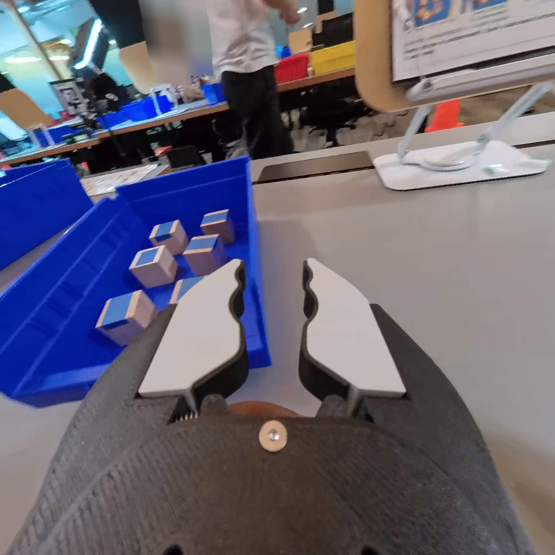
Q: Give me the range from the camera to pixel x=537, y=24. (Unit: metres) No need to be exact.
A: About 0.25 metres.
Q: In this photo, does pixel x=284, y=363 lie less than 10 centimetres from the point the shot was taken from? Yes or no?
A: No.
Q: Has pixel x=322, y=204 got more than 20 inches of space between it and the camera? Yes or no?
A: No.
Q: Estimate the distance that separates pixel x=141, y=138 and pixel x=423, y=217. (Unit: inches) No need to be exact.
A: About 82 inches.
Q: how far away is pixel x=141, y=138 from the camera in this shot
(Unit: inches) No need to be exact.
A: About 68 inches.
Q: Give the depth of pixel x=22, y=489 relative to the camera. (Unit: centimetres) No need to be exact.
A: About 18 centimetres.
